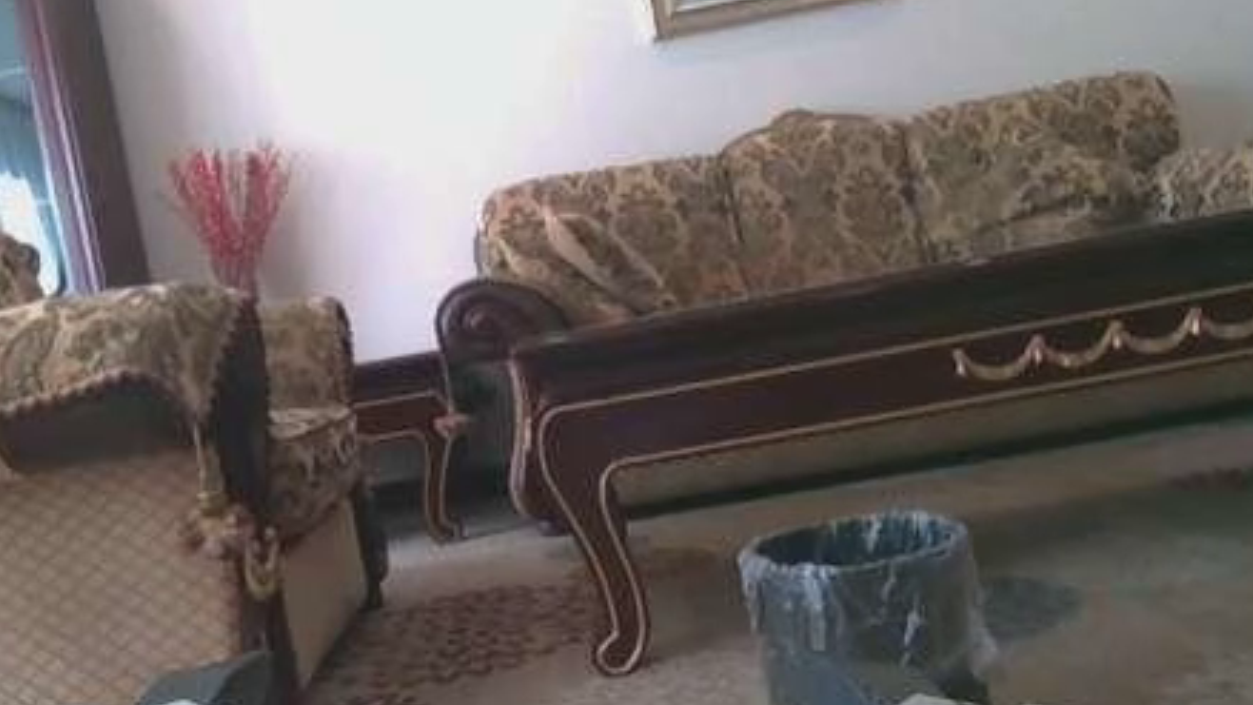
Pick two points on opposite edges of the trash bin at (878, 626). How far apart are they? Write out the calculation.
Real span ~ 21.0 cm
Edge pixels: (760, 652), (980, 605)
Span in the image = sqrt((980 - 760)**2 + (652 - 605)**2) = 225 px
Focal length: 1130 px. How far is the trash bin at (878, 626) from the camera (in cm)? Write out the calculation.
Distance from the camera = focal length * real span / span in the image = 1130 * 21.0 / 225 = 105.5 cm
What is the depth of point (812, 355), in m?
1.594
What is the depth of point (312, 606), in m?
1.818
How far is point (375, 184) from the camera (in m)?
3.661
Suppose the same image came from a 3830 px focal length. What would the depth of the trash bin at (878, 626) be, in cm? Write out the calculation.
Distance from the camera = focal length * real span / span in the image = 3830 * 21.0 / 225 = 357.5 cm
